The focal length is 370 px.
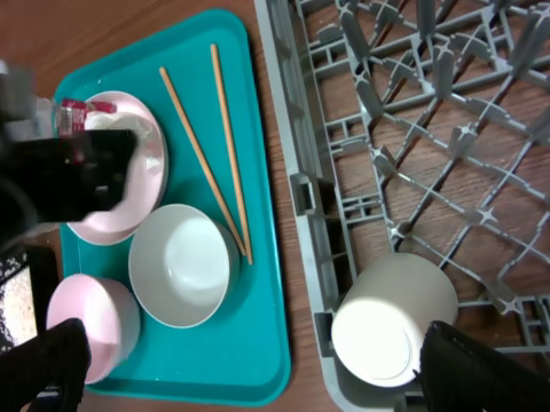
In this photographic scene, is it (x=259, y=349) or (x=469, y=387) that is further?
(x=259, y=349)

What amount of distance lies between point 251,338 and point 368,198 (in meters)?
0.181

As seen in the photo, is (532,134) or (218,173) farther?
(218,173)

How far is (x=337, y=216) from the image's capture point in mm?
328

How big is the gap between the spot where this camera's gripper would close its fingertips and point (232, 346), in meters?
0.311

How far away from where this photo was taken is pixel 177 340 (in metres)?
0.409

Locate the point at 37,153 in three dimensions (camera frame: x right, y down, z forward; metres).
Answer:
(-0.180, -0.040, 0.269)

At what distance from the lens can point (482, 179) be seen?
30.3 centimetres

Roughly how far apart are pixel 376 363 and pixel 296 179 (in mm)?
128

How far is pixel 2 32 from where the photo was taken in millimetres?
574

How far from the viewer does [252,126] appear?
0.384 metres

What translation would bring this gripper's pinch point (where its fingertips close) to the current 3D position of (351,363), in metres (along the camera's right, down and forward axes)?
(0.051, 0.061, 0.132)

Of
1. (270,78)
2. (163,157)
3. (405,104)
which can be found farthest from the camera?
(163,157)

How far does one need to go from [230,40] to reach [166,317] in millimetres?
299

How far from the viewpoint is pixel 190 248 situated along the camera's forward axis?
0.400m

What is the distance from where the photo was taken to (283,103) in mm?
265

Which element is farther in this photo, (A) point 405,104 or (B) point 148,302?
(B) point 148,302

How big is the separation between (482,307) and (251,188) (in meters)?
0.225

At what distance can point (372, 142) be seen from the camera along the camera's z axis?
33.5 centimetres

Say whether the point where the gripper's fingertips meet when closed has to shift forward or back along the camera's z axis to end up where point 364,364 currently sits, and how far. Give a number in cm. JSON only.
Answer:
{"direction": "forward", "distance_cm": 12.9}

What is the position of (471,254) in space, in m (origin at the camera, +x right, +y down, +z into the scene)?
(0.155, 0.039, 0.303)

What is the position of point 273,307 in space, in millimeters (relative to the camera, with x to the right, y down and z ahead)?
(-2, 100, 367)

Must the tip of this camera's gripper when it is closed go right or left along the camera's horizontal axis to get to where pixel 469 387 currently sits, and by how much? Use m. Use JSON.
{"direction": "right", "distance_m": 0.046}

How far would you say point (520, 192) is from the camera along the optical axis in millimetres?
291

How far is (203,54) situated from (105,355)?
0.356 meters

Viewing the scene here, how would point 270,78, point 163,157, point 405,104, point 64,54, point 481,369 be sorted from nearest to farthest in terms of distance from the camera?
point 481,369 → point 270,78 → point 405,104 → point 163,157 → point 64,54

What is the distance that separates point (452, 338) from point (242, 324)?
1.039ft
